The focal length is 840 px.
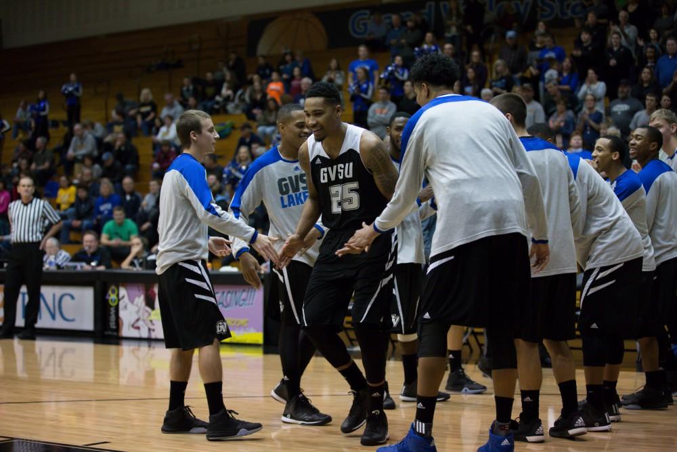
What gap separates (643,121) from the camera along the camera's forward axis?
12789 millimetres

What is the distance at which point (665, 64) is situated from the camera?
535 inches

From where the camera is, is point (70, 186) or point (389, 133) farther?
point (70, 186)

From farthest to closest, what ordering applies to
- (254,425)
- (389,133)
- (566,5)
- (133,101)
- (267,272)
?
1. (133,101)
2. (566,5)
3. (267,272)
4. (389,133)
5. (254,425)

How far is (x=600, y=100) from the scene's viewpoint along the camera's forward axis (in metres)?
14.2

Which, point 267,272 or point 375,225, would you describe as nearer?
point 375,225

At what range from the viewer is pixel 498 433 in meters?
4.37

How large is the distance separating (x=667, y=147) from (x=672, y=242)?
906 millimetres

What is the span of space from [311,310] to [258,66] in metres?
16.3

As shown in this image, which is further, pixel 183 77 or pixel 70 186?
pixel 183 77

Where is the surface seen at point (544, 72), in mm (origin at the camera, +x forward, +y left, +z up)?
(15508, -3799, 2832)

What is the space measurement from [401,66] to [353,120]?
6.07ft

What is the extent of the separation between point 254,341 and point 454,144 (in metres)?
8.11

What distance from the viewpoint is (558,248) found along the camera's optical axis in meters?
5.26

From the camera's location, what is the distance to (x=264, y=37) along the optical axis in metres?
23.5

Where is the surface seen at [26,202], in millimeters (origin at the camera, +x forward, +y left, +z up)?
(13008, 4829, 356)

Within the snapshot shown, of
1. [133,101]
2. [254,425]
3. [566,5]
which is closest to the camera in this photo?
[254,425]

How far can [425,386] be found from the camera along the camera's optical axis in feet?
14.0

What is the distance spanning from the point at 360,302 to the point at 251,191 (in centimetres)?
156

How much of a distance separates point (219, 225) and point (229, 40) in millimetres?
20042

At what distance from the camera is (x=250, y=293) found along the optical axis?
1191 cm

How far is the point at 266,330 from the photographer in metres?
11.8

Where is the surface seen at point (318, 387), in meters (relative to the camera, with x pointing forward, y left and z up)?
(7.81, 0.19, -1.50)
